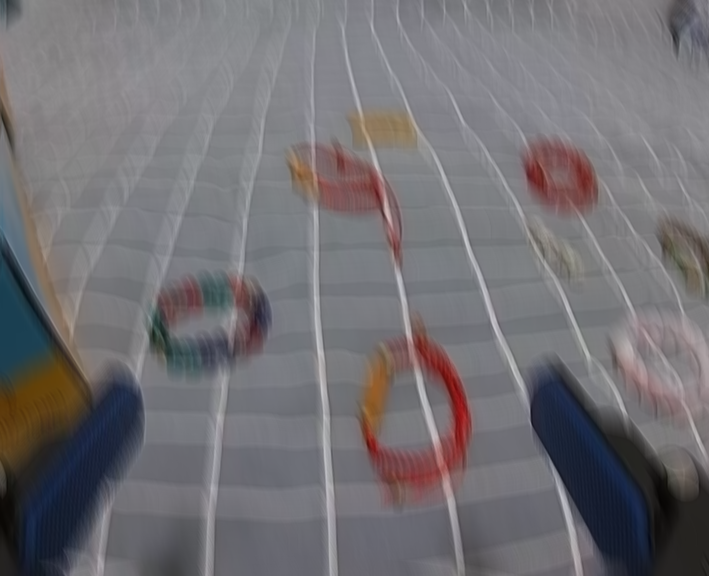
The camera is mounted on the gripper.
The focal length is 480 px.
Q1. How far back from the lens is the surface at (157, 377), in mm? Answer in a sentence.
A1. It's about 227 mm away.

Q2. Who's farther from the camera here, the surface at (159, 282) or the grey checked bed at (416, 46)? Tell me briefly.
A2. the grey checked bed at (416, 46)

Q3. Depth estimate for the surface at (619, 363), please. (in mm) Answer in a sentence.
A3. Its depth is about 235 mm.

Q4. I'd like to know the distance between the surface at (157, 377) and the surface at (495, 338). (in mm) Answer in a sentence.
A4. I'd say 180 mm.

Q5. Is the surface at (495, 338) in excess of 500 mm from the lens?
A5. No.

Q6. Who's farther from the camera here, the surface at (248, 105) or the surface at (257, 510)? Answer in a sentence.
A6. The surface at (248, 105) is further away.

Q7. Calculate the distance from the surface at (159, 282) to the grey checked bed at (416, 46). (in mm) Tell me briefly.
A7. Just about 558 mm.

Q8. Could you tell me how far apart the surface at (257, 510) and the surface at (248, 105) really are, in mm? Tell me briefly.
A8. Roughly 396 mm.

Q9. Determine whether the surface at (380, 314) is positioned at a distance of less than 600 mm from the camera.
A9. Yes.

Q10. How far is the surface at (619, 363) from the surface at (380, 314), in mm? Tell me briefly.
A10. Best guess: 139 mm.

